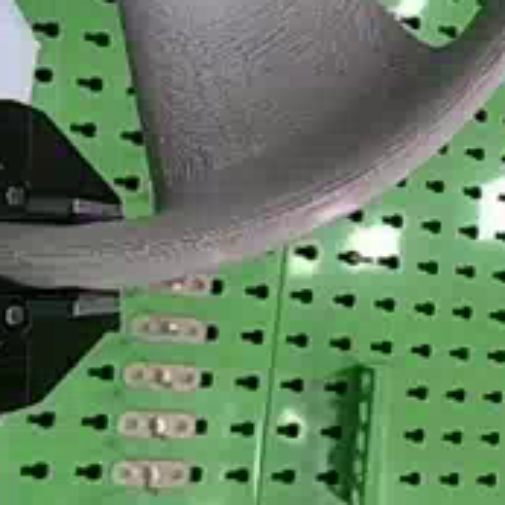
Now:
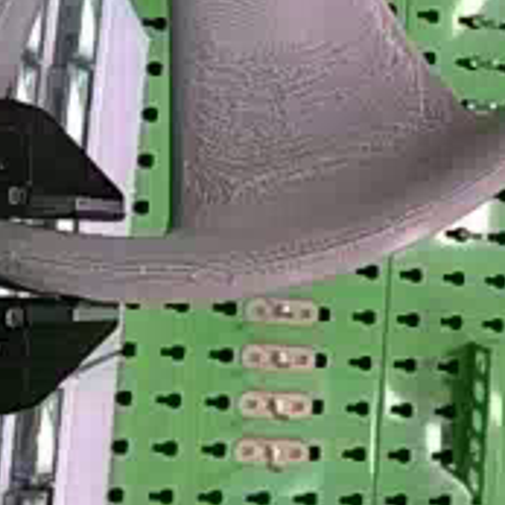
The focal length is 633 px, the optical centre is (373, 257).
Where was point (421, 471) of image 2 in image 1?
[305, 492]
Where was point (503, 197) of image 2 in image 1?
[395, 222]
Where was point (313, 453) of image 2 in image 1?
[195, 475]
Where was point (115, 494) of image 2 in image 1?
out of view
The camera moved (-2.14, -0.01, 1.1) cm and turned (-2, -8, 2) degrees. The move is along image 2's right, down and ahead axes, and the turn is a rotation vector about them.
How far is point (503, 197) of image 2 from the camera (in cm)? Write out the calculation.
Match in image 1: (395, 222)
Lens distortion: small
With the camera's turn undone = (395, 222) rotated by (2, 8, -2) degrees = (483, 197)
Parallax in x = 483 - 503 = -20 px
Pixels from centre = 483 - 373 = 110 px
Depth = (focal length × move right - pixels from centre × move ahead) / parallax = (633 × (-2.14) - 110 × 1.1) / (-20) = (-1354.62 - 121) / (-20) = -1475.62 / (-20) = 73.8 cm
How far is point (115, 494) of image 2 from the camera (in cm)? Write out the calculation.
Match in image 1: out of view, so can't triangulate
Depth by eye ≈ 65.8 cm
